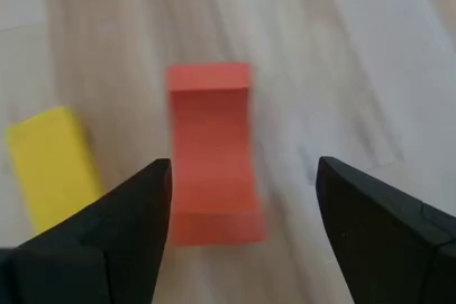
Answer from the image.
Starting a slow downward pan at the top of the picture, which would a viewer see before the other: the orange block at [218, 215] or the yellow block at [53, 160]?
The yellow block

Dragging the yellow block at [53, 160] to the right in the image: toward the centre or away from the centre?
Toward the centre

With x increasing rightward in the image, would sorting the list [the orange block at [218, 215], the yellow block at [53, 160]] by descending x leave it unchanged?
Yes

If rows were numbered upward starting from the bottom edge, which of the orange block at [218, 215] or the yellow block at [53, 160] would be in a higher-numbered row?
The yellow block

